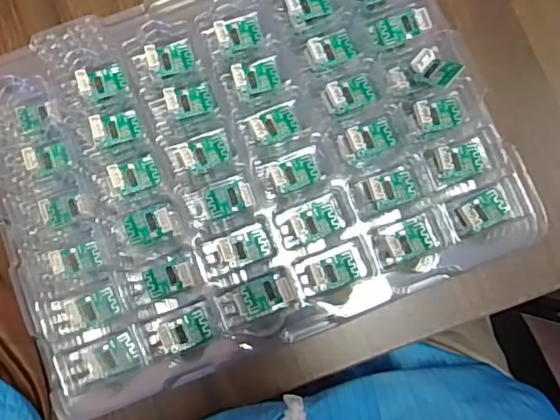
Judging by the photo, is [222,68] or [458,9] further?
[458,9]

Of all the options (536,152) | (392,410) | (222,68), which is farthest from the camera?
(536,152)

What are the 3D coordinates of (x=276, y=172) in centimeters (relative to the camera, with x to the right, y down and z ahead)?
(-0.3, -2.1, 31.5)

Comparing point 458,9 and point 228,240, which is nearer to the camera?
point 228,240

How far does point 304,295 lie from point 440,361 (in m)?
0.150

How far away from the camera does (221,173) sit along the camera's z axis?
32.0 centimetres

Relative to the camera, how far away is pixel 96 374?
307mm

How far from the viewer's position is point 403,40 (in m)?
0.335

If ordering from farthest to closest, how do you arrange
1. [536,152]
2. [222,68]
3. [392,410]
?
[536,152] > [222,68] > [392,410]

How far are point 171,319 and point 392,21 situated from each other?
8.51 inches

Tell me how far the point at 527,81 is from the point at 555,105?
0.077ft

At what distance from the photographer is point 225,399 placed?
0.339m

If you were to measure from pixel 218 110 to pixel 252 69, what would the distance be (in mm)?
32

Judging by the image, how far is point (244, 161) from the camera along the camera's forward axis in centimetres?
32.2

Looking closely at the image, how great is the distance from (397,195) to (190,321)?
13.6 centimetres

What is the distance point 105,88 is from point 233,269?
0.130 metres

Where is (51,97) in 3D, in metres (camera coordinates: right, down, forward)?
(-0.135, -0.066, 0.319)

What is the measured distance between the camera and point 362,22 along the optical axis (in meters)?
0.336

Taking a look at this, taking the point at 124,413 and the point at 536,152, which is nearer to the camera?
the point at 124,413

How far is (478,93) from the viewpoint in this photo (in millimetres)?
326

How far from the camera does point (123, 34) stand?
328mm

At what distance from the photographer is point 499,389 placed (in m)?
0.321

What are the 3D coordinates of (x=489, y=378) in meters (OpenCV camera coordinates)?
(0.122, 0.098, 0.340)
